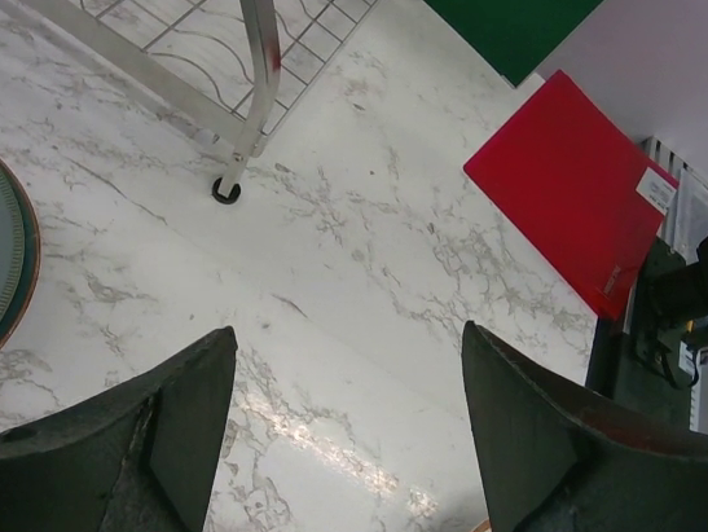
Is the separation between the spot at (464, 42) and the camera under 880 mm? yes
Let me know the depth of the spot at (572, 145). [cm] It's about 68.6 cm away.
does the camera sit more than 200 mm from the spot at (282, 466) yes
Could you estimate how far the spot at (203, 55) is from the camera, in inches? The depth is 18.8 in.
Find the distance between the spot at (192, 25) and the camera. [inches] 19.1 in, roughly.
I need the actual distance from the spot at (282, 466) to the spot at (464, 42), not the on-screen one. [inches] 22.6 in or so.
